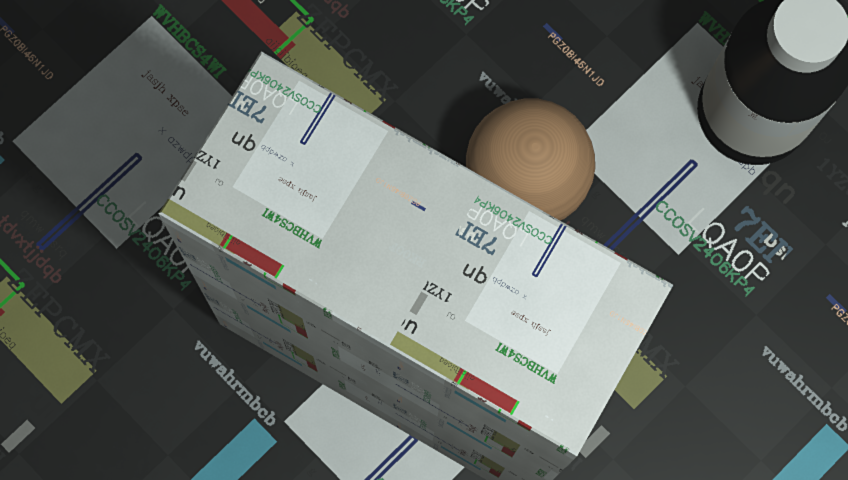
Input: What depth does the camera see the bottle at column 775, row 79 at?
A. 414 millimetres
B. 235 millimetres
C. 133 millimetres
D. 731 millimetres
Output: D. 731 millimetres
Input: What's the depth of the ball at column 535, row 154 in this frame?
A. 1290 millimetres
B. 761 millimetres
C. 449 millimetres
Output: B. 761 millimetres
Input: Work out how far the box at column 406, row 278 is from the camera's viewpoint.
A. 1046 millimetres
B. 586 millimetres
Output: B. 586 millimetres
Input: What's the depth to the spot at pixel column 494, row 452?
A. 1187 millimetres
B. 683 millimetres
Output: B. 683 millimetres
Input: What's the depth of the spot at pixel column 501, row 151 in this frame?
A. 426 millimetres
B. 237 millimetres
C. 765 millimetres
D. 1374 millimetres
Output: C. 765 millimetres
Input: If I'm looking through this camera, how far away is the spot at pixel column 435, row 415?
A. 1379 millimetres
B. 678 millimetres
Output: B. 678 millimetres
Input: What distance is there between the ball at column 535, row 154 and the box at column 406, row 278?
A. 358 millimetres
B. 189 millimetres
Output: B. 189 millimetres
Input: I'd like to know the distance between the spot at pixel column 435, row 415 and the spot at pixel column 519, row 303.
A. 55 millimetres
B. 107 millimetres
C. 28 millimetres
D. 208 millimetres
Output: B. 107 millimetres
